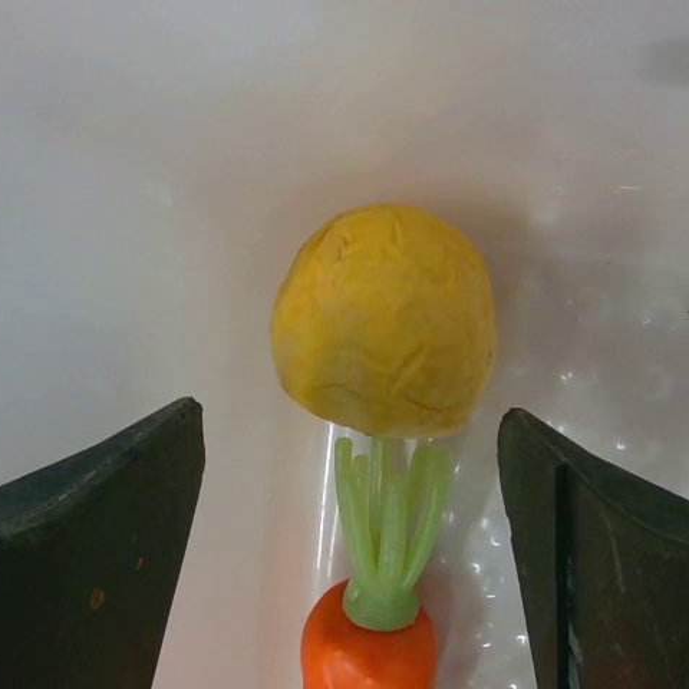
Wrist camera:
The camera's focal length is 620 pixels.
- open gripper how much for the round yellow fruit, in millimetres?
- That'd be about 52 mm.
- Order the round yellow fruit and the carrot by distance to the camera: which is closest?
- The nearer one is the round yellow fruit.
